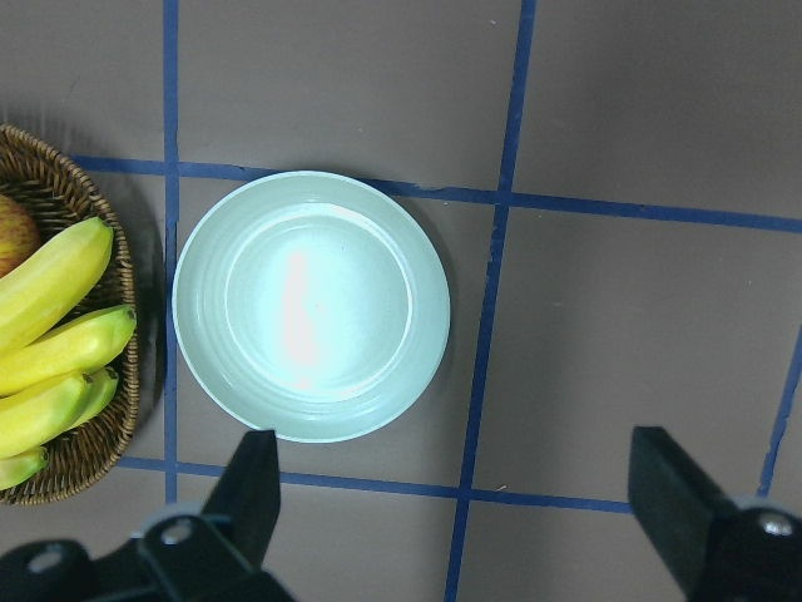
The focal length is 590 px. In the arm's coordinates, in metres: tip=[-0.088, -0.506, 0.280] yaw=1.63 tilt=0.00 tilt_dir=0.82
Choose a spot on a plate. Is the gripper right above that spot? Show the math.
Plate: pixel (313, 306)
Spot straight below the gripper: (434, 277)
Gap right in the image: about -0.090 m
Gap up in the image: about -0.023 m
Image right, in the arm's axes = (cos(yaw), sin(yaw)) = (cos(1.63), sin(1.63)) = (-0.059, 0.998)
Image up, in the arm's axes = (-sin(yaw), cos(yaw)) = (-0.998, -0.059)
Move = gap right * image right + gap up * image up = -0.090 * (-0.059, 0.998) + (-0.023) * (-0.998, -0.059) = (0.028, -0.088) m
Target = tip + move = (-0.088, -0.506) + (0.028, -0.088) = (-0.060, -0.594) m
Length of the move = sqrt(0.028^2 + (-0.088)^2) = 0.092 m
Lined up (within 0.02 m)? 0.092 >= 0.02, so no
